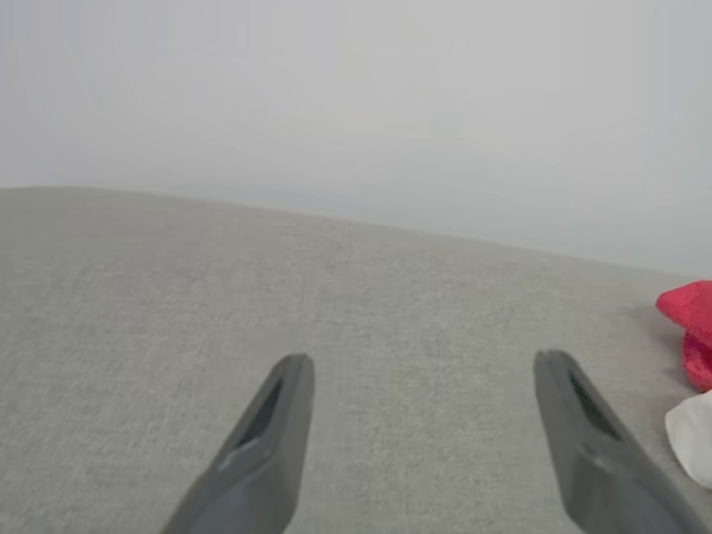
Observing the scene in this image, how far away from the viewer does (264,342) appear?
11.19 inches

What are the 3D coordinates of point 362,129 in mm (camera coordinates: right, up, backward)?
(7, 122, -498)

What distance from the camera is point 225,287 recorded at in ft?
1.05

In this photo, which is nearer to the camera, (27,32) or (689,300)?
(689,300)

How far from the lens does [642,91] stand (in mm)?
479

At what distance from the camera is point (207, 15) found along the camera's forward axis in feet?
1.46

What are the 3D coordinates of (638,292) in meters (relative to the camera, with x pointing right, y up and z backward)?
(0.190, -0.017, -0.353)

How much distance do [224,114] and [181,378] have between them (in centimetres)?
29.2

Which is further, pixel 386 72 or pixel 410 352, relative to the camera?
pixel 386 72

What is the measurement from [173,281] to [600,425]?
278 mm

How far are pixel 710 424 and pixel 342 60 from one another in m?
0.38

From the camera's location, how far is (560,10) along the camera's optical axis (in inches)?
17.42

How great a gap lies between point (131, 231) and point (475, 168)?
1.005ft

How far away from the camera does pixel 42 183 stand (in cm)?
52.1

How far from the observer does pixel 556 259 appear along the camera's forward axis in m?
0.38

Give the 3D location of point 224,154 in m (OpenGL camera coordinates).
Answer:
(-0.114, 0.099, -0.510)

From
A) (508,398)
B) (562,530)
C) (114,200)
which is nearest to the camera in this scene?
(562,530)

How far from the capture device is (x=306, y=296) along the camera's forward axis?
319 millimetres

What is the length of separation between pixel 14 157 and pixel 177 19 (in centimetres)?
19.2

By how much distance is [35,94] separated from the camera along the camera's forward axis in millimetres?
478

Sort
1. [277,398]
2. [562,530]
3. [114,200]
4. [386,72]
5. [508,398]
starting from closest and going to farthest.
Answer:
[277,398] < [562,530] < [508,398] < [114,200] < [386,72]

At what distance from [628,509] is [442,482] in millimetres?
171

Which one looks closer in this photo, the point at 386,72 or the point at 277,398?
the point at 277,398
